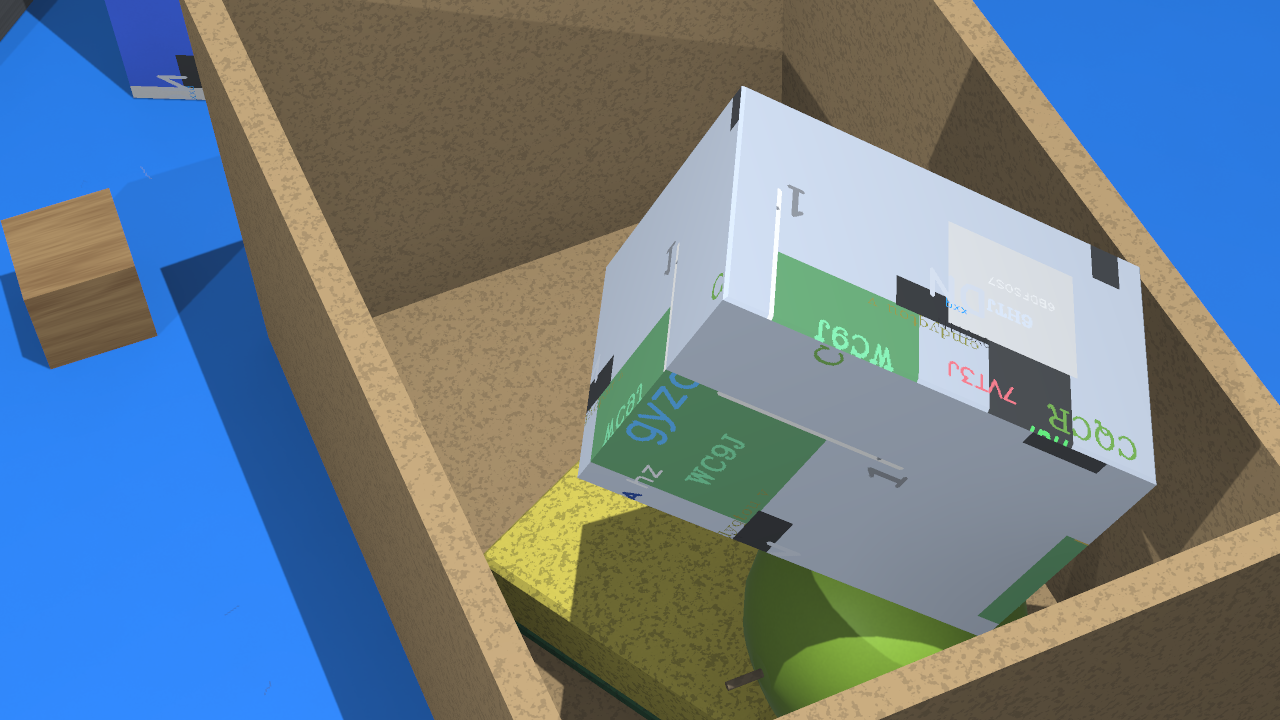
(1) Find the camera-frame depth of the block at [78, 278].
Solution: ~30.8 in.
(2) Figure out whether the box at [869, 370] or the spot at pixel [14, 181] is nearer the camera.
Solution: The box at [869, 370].
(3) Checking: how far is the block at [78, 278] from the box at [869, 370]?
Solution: ~14.0 in.
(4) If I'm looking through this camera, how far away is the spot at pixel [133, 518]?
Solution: ~30.2 in.
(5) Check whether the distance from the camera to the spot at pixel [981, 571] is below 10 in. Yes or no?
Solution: No.
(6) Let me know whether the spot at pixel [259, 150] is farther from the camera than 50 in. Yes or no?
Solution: No.
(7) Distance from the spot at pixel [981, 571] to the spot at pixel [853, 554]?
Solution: ~1.2 in.
